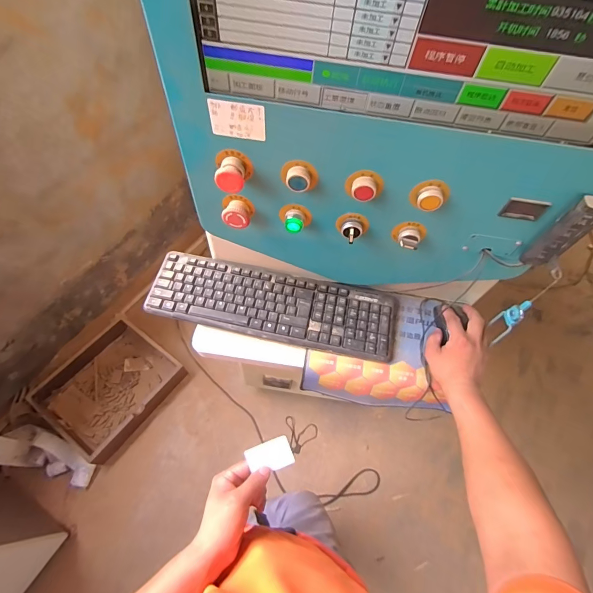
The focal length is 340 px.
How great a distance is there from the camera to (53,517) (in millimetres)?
1290

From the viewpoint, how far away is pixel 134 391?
1527 mm

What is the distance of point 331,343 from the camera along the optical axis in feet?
1.898

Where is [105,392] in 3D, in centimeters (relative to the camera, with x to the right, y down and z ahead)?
(-86.1, 43.5, 151.8)

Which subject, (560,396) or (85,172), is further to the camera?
(560,396)

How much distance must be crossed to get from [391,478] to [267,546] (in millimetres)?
1146

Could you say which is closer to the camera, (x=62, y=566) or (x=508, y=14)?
(x=508, y=14)

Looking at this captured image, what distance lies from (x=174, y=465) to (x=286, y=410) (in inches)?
20.38

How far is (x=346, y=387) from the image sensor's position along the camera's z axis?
0.580 metres

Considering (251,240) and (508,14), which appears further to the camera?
(251,240)

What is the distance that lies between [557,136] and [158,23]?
39.6 cm

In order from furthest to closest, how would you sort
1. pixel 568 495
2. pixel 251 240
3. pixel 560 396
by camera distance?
pixel 560 396 → pixel 568 495 → pixel 251 240

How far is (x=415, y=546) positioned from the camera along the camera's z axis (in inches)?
49.44

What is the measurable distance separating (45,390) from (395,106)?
1.760m

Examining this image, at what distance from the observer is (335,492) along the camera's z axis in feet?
4.418

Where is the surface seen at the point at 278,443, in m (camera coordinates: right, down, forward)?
(-0.026, 0.206, 0.471)

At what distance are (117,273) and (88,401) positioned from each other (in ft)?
2.051

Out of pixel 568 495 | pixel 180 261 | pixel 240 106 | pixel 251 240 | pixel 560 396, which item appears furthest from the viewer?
pixel 560 396

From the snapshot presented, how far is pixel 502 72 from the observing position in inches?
11.70

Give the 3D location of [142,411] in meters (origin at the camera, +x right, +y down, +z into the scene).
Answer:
(-0.648, 0.482, 1.410)

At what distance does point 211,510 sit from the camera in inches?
16.77

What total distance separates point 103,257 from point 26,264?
0.318 m

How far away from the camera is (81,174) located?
4.228 ft
